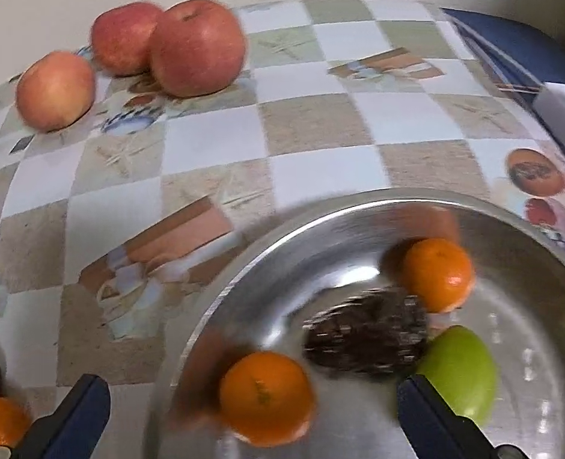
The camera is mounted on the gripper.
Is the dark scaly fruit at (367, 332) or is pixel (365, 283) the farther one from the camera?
Pixel (365, 283)
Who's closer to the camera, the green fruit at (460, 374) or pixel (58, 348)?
The green fruit at (460, 374)
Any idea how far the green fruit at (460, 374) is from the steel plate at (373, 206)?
0.085 metres
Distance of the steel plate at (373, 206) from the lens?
0.171 metres
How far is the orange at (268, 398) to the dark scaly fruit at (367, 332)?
0.047 metres
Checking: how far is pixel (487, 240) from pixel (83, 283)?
0.223 metres
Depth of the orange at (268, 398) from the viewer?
0.126 metres
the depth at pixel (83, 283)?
0.189 metres
